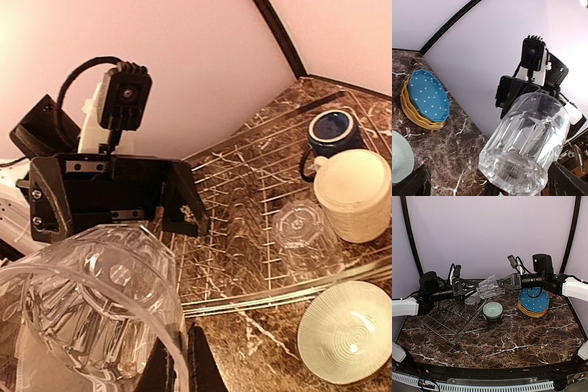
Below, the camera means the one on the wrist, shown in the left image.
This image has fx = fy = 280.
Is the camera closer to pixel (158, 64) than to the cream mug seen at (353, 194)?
No
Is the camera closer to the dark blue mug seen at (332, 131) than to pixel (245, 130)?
Yes
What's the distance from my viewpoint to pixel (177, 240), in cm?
59
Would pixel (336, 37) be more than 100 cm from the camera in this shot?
No
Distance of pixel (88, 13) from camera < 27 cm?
No
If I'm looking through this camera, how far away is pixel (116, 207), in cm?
24
